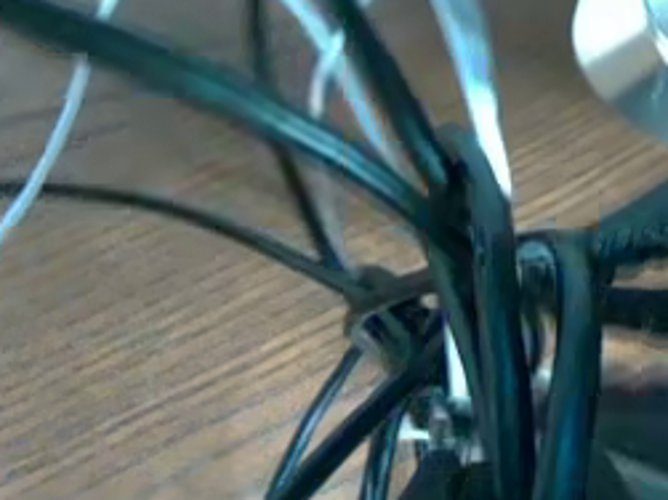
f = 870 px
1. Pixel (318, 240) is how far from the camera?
36.7cm
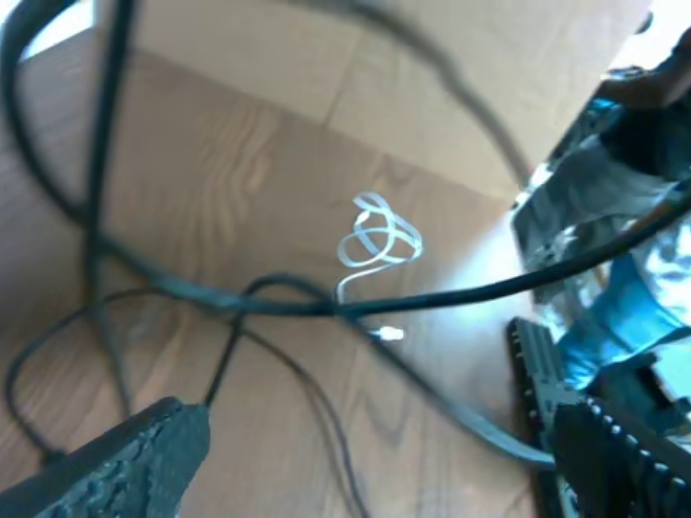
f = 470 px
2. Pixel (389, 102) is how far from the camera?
82.4cm
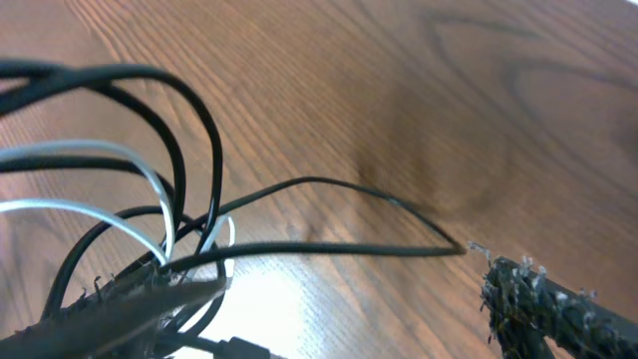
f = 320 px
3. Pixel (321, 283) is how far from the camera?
28.4cm
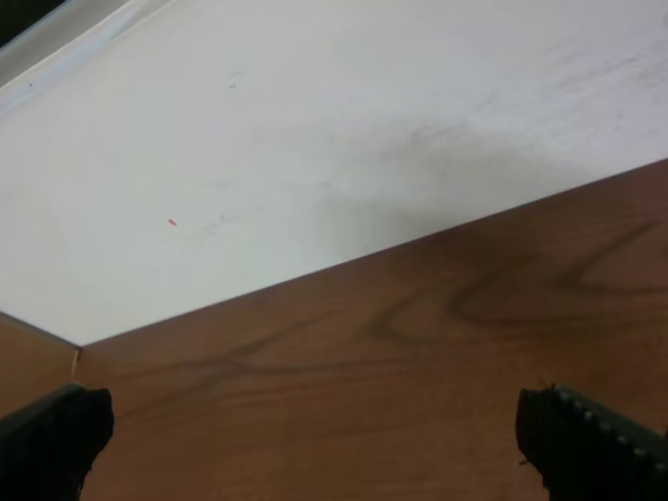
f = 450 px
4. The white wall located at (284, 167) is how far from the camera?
44.6cm
